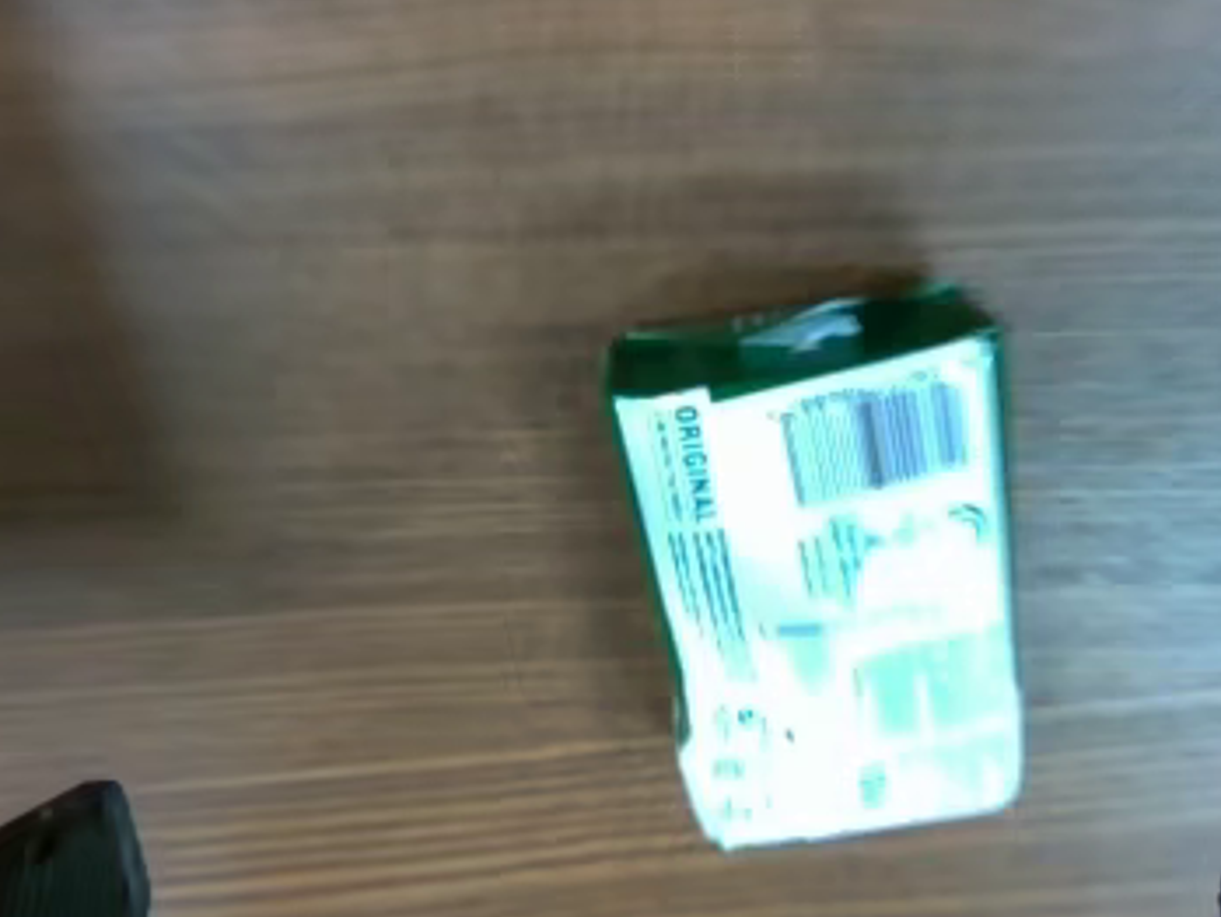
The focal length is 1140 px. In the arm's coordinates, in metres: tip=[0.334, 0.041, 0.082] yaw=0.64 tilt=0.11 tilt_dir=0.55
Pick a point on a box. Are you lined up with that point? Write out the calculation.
Box: pixel (806, 418)
Where the gripper would land: (661, 477)
Offset right in the picture ≈ 0.020 m
Offset up in the picture ≈ 0.009 m
Picture right, in the arm's axes = (cos(yaw), sin(yaw)) = (cos(0.64), sin(0.64)) = (0.802, 0.597)
Picture up, in the arm's axes = (-sin(yaw), cos(yaw)) = (-0.597, 0.802)
Move = offset right * picture right + offset up * picture up = 0.020 * (0.802, 0.597) + 0.009 * (-0.597, 0.802) = (0.011, 0.019) m
Target = tip + move = (0.334, 0.041) + (0.011, 0.019) = (0.345, 0.060) m
Length of the move = sqrt(0.011^2 + 0.019^2) = 0.022 m
Lined up (within 0.02 m)? 0.022 >= 0.02, so no
